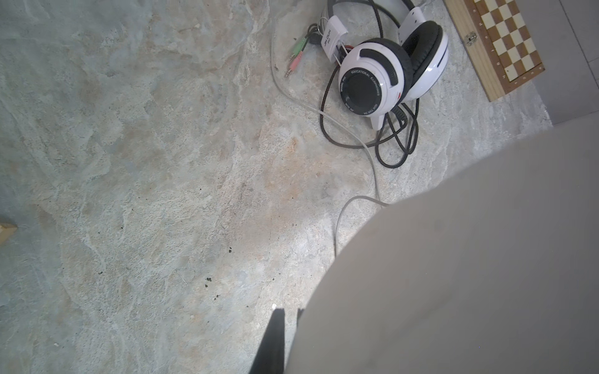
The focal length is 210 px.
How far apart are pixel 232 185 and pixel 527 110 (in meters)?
0.626

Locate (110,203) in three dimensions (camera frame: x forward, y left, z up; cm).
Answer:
(27.9, 23.8, -0.4)

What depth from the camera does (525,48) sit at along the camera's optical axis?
0.412 metres

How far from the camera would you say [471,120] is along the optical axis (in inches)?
16.32

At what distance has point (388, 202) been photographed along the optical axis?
36.5 cm

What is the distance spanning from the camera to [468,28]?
1.328 ft

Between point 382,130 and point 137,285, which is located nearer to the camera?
point 137,285

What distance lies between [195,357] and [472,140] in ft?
1.946

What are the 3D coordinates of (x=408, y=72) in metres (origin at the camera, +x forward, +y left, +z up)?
(0.277, -0.158, 0.157)

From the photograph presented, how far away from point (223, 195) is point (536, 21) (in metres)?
0.749

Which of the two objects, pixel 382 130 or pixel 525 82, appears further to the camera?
pixel 525 82

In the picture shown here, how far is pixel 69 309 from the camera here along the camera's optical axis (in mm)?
263

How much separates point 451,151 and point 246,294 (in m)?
0.440

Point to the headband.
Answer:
(454, 259)

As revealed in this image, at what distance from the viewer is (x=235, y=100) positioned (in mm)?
321

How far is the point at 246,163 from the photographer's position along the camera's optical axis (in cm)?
31.9

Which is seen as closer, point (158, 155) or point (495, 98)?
point (158, 155)

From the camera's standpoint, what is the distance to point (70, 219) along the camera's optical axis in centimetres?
26.9
